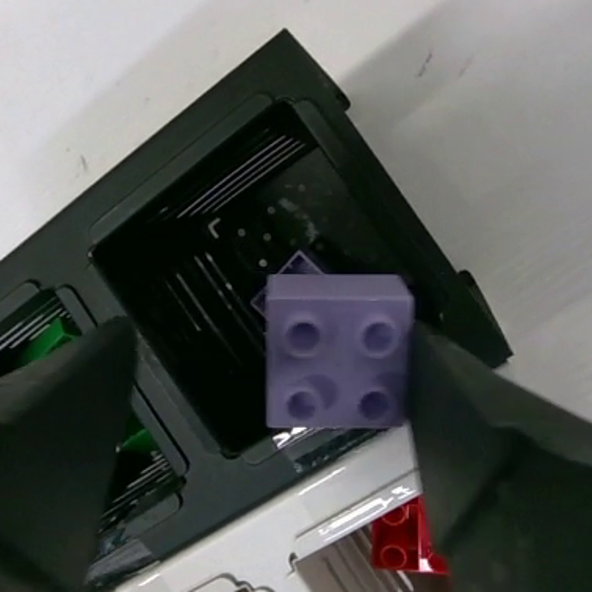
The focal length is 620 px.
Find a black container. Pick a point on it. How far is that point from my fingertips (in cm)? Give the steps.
Where the fingertips would meet: at (265, 334), depth ≈ 14.9 cm
Black container: at (263, 204), depth ≈ 27.9 cm
Forward = object depth - fingertip depth = 27.9 - 14.9 = 13.0 cm
Right of the fingertips ≈ -0.6 cm
Down from the fingertips ≈ -4.2 cm
Distance = √(forward² + right² + down²) = √(13.0² + (-0.6)² + (-4.2)²) = 13.7 cm
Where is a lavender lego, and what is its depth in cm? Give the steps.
Position in the image: (335, 331)
Opposite edges: (339, 276), (339, 426)
Span in the image = 426 - 276 = 150 px
Physical span ≈ 3.5 cm
Depth = focal length · physical span / span in the image = 620 · 3.5 / 150 = 14.5 cm
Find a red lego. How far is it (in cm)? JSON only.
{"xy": [403, 545], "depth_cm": 20.5}
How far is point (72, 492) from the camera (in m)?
0.11
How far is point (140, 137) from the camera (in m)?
0.31
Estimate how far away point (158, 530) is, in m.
0.19
